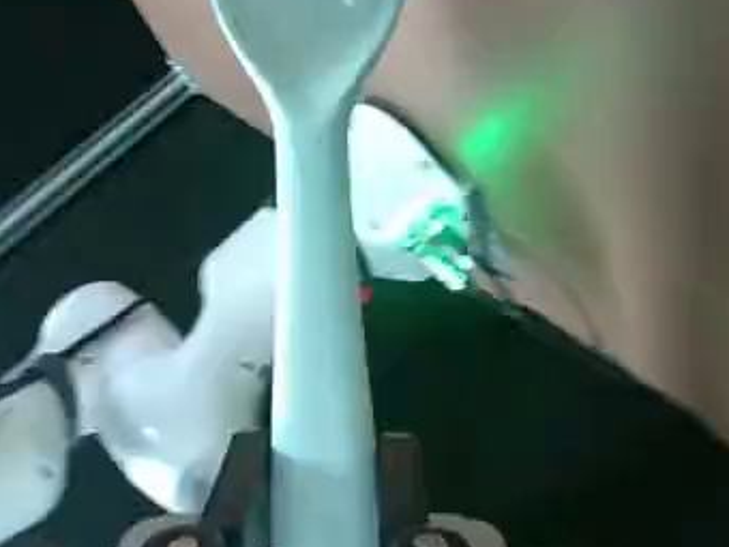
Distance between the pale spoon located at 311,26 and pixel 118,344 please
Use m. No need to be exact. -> ~0.68 m
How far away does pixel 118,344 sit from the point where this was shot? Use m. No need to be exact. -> ~0.77 m
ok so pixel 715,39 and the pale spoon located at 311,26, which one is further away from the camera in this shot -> pixel 715,39
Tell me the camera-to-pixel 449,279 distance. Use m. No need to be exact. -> ~0.86 m
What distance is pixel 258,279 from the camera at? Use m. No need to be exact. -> ~0.78 m
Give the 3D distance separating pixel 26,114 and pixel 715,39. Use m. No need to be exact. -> ~1.18 m
